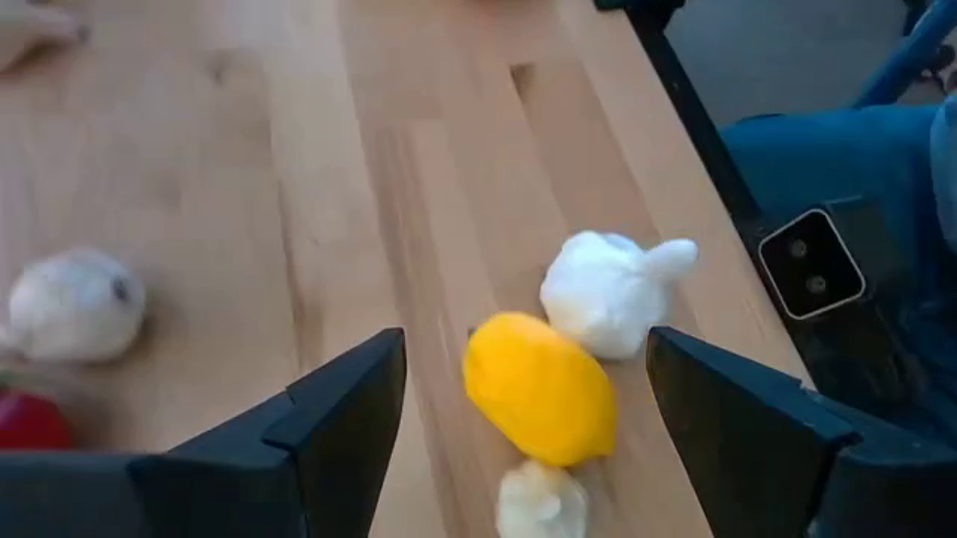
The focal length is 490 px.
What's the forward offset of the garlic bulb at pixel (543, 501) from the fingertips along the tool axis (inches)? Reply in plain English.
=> The fingertips would draw even with the garlic bulb at pixel (543, 501) after a forward move of 1.7 in.
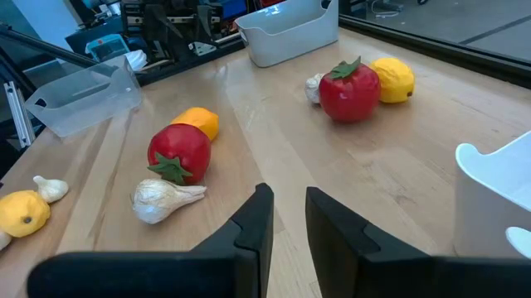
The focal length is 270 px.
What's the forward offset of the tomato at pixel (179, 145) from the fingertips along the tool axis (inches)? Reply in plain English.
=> The fingertips would draw even with the tomato at pixel (179, 145) after a forward move of 6.7 in.
